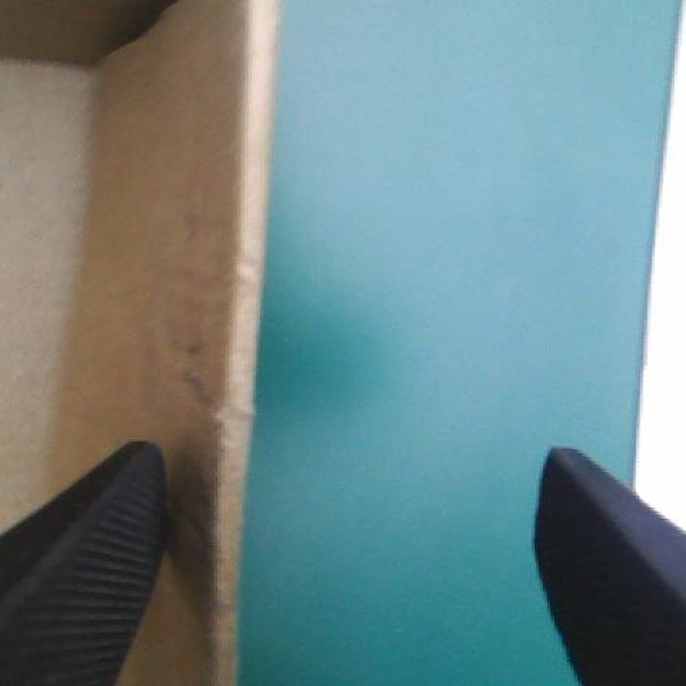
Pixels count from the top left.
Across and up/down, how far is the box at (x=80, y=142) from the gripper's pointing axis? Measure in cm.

Left: 7.5 cm and up: 4.7 cm

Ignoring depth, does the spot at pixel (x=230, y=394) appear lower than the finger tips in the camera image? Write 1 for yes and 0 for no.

0

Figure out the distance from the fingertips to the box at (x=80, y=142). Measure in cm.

13.1 cm

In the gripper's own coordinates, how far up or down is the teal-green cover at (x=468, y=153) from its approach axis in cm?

Up: 4.1 cm

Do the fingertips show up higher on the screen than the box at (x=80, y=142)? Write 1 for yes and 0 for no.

0

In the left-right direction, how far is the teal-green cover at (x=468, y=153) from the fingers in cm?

Right: 3.7 cm

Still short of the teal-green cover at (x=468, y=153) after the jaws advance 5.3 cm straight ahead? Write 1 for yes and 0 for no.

1

